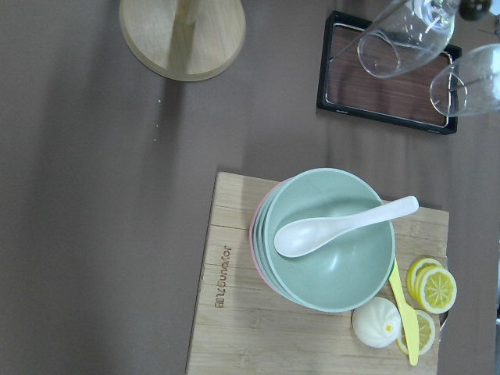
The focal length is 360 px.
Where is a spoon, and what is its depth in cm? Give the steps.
Position in the image: (302, 236)
Edges: (275, 246), (416, 199)
Apparent size = sqrt((416 - 275)^2 + (246 - 199)^2) = 149 px
Physical size ≈ 14.6 cm
Distance from the camera = focal length * physical size / apparent size = 360 * 14.6 / 149 = 35.3 cm
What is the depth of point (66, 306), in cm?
37.8
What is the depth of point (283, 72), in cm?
47.0
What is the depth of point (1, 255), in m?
0.37
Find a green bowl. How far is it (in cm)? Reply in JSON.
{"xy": [337, 277], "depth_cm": 37.4}
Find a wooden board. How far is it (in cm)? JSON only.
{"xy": [251, 331], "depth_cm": 41.8}
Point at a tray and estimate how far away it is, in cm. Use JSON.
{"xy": [398, 101], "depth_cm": 50.5}
